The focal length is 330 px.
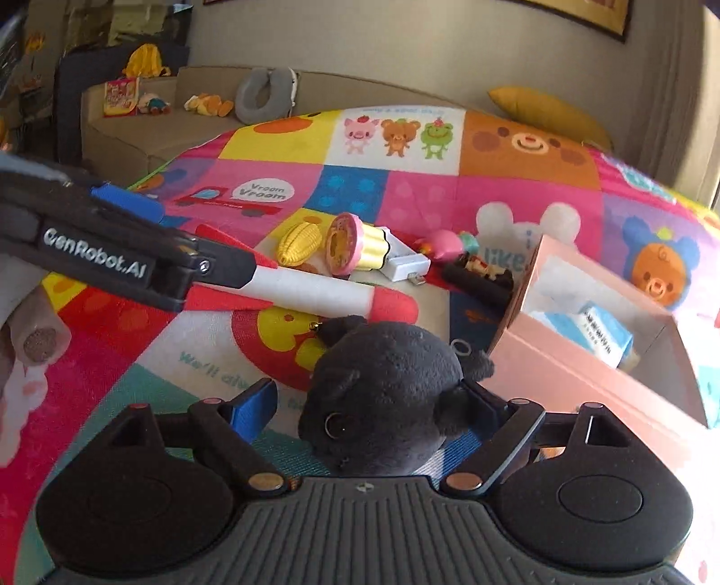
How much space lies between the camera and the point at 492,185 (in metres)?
0.39

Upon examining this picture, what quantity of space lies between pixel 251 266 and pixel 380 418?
0.299ft

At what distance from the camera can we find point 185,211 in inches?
13.97

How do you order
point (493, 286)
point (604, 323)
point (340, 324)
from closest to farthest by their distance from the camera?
1. point (340, 324)
2. point (604, 323)
3. point (493, 286)

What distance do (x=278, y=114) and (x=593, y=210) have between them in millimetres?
1243

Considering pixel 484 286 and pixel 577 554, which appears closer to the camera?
pixel 577 554

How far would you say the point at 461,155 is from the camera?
40.9cm

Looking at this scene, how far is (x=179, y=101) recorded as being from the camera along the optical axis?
149.4 cm

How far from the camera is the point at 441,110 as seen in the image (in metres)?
0.44

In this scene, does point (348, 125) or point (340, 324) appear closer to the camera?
point (340, 324)

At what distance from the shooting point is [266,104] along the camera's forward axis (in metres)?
1.17

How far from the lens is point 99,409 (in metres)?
0.14

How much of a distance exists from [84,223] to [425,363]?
11.9 centimetres

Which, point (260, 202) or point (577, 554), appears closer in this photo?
point (577, 554)

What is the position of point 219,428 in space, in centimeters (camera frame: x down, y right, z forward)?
(3.1, -3.6, 7.4)

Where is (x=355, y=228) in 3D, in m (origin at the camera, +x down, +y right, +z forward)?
(-0.062, -0.008, 0.272)

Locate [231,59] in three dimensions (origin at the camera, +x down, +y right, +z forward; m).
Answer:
(-1.439, -0.783, 1.473)

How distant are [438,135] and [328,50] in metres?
1.21

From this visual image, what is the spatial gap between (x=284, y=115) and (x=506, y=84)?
87.2cm

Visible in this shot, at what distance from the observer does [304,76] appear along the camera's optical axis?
1.14m

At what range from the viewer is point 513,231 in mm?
378

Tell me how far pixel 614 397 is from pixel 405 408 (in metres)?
0.16

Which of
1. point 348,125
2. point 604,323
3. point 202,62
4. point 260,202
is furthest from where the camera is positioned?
point 202,62
